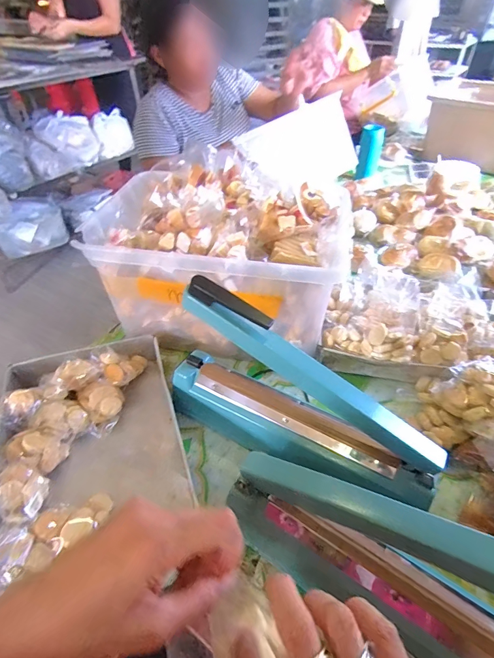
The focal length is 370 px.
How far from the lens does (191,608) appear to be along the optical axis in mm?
208

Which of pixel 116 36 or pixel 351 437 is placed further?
pixel 116 36

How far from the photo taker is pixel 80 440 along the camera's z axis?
547 mm

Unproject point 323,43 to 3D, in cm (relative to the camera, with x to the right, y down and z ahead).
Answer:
(34.8, -128.6, 169.1)

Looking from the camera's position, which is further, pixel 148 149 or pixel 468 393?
pixel 148 149

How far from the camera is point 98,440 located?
21.21 inches

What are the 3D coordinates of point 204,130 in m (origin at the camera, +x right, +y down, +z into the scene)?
(-0.128, -0.609, 1.162)

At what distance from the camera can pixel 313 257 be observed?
0.584 metres

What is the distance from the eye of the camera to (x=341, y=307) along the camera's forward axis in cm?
72.6

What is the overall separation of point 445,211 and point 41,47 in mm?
2065

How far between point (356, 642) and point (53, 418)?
51.5cm

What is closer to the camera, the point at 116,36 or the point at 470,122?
the point at 470,122

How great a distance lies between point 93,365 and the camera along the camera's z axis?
0.602 m

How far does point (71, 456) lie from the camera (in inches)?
21.12

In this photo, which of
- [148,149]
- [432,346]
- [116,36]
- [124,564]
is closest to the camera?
[124,564]

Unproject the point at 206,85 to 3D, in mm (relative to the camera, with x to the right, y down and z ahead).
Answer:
(-122, -735, 1142)

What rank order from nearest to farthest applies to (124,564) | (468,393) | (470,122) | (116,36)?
(124,564) → (468,393) → (470,122) → (116,36)

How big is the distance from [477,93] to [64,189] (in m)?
2.173

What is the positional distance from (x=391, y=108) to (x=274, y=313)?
5.347 ft

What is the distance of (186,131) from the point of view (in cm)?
114.2

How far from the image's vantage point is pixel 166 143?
114.0 centimetres

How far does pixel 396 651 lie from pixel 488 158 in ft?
5.172

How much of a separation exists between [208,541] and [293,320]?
1.437 feet
